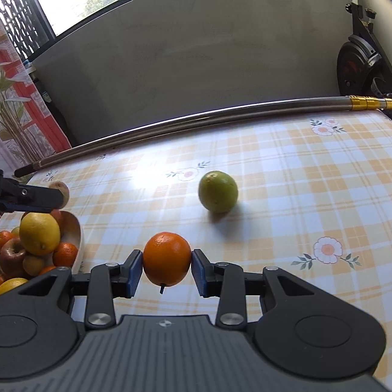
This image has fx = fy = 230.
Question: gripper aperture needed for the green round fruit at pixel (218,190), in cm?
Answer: Probably around 4 centimeters.

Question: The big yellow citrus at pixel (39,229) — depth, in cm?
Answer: Close to 24 centimeters.

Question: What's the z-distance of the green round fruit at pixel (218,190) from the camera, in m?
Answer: It's about 0.23 meters away.

